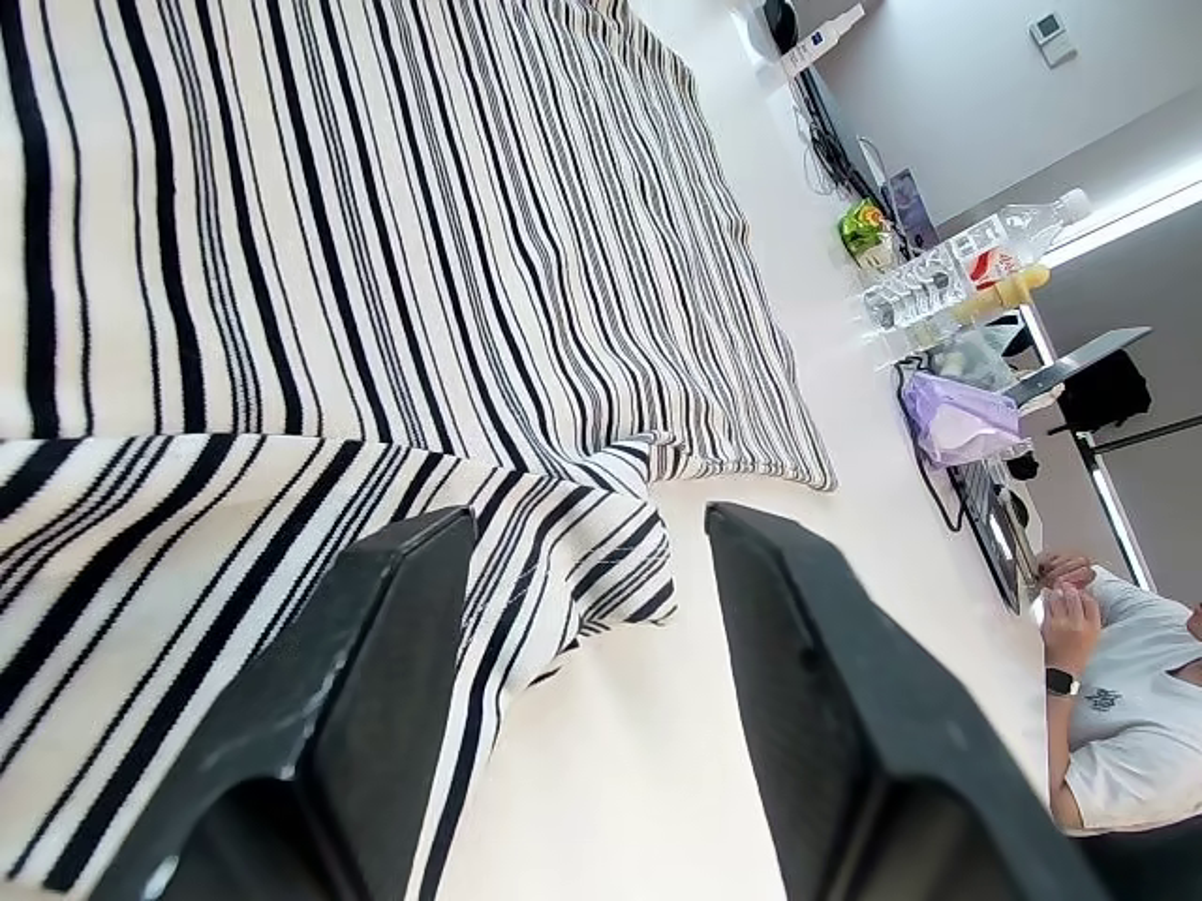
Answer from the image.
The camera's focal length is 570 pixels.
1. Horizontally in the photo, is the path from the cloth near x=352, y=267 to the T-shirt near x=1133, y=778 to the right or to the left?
right
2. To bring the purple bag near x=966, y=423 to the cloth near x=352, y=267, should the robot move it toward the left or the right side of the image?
left
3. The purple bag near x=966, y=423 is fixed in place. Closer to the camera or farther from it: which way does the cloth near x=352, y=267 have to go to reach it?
farther
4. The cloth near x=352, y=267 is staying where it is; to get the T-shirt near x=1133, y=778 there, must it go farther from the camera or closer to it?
closer
